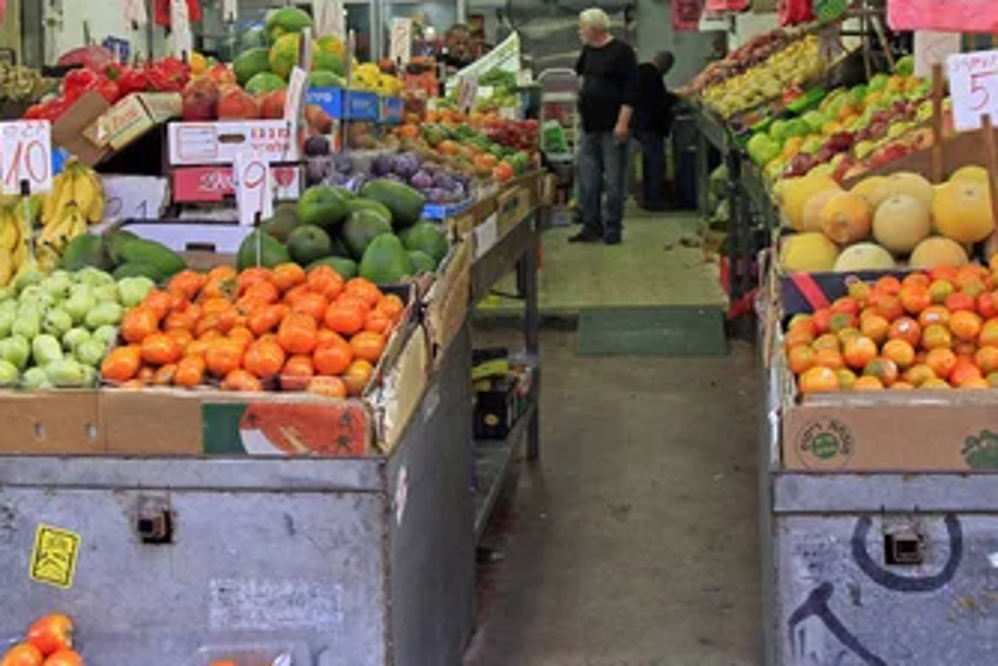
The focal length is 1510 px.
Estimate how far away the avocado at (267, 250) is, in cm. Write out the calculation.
Opposite edges: (236, 258), (291, 258)
True size: about 16.7 cm
Apparent size = 291 - 236 = 55 px
Depth = focal length * true size / apparent size = 1510 * 16.7 / 55 = 458.5 cm
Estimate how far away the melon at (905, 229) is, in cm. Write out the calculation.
Opposite edges: (901, 194), (901, 256)
True size: about 19.1 cm
Apparent size = 256 - 194 = 62 px
Depth = focal length * true size / apparent size = 1510 * 19.1 / 62 = 465.2 cm
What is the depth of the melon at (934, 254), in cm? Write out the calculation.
Opposite edges: (907, 262), (969, 254)
True size: about 18.2 cm
Apparent size = sqrt((969 - 907)^2 + (262 - 254)^2) = 63 px
Depth = focal length * true size / apparent size = 1510 * 18.2 / 63 = 436.2 cm
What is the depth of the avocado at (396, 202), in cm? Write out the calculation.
Opposite edges: (371, 179), (418, 220)
True size: about 21.0 cm
Apparent size = sqrt((418 - 371)^2 + (220 - 179)^2) = 62 px
Depth = focal length * true size / apparent size = 1510 * 21.0 / 62 = 511.5 cm
